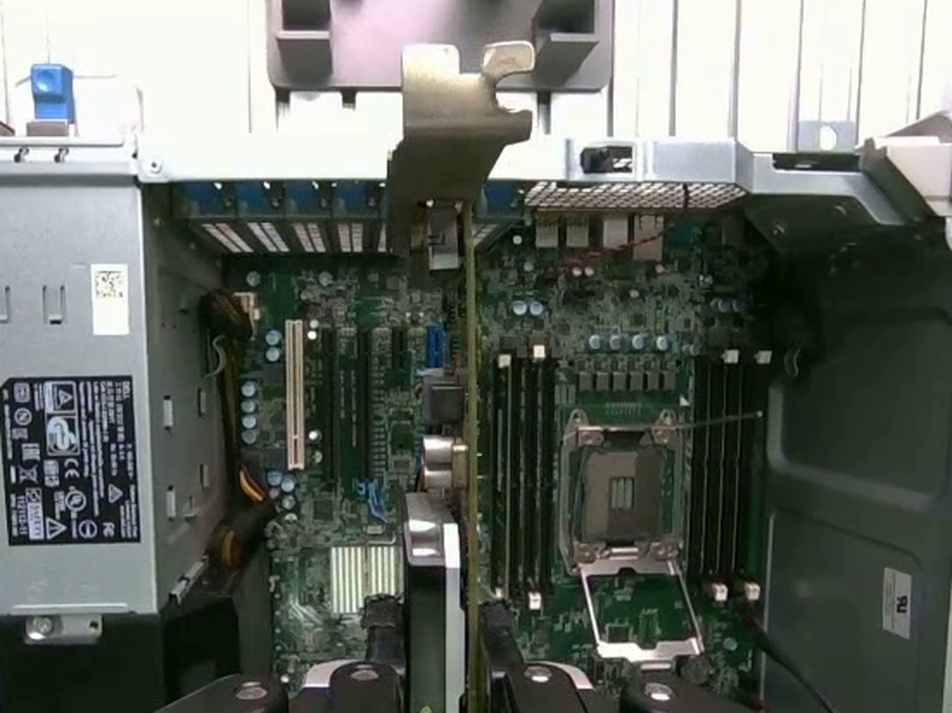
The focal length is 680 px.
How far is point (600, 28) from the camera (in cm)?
41.0
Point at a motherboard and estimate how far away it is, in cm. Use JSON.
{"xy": [624, 373], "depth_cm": 40.9}
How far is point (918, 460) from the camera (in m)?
0.303
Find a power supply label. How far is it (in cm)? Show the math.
Position in the image: (66, 427)
Edge pixels: (65, 378), (72, 542)
Size in the image = sqrt((72 - 65)^2 + (542 - 378)^2) = 164 px
True size ≈ 6.3 cm
Distance = focal length * true size / size in the image = 680 * 6.3 / 164 = 26.1 cm
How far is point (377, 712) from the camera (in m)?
0.096
